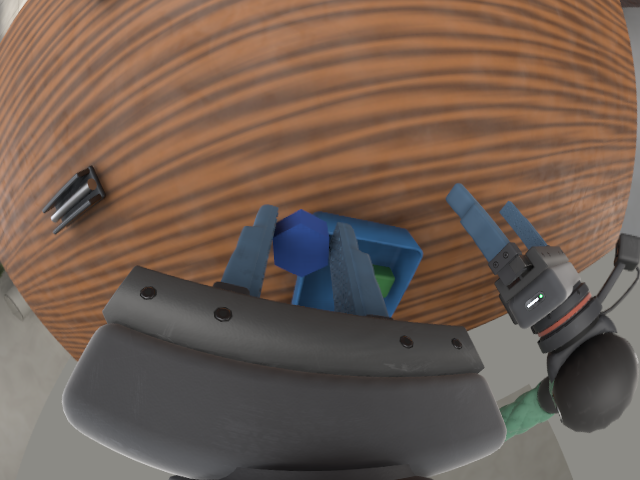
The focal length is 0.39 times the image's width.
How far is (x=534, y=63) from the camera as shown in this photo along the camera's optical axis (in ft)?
0.583

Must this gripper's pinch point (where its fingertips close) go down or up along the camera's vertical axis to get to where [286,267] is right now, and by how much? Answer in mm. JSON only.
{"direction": "down", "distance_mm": 23}

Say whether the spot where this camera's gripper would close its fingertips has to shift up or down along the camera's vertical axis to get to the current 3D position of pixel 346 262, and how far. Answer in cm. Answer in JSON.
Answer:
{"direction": "down", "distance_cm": 1.8}

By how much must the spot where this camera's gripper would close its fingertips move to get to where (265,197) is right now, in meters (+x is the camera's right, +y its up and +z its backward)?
(-0.049, 0.038, -0.110)

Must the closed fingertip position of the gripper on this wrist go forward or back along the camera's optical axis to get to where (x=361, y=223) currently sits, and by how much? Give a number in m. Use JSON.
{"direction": "forward", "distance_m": 0.113}

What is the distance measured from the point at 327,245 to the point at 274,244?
0.097 feet

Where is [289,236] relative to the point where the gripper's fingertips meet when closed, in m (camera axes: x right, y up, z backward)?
(-0.007, -0.005, 0.016)

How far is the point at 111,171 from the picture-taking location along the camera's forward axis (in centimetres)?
23.0

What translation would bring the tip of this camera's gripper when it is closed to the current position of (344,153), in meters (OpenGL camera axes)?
(0.034, 0.080, -0.091)

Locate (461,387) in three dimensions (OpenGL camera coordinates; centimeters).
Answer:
(3.9, -4.1, -5.3)

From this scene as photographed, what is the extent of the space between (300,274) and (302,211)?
0.037 metres

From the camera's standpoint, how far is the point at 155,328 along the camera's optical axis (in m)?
0.045

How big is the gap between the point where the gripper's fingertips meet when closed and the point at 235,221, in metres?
0.150

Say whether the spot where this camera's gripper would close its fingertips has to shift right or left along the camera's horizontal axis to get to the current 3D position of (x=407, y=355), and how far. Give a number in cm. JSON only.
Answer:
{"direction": "right", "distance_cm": 3.3}

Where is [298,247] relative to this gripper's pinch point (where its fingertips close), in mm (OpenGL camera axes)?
(-2, -11, 13)

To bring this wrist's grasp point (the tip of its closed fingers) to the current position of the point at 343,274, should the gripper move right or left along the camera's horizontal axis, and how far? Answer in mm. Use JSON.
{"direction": "right", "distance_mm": 20}

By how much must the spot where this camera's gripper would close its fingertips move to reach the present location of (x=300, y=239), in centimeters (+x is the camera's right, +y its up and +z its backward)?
(-0.1, -0.7, 1.5)

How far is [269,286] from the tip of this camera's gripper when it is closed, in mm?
192

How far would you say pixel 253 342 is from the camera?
52 mm

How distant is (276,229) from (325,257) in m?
0.033
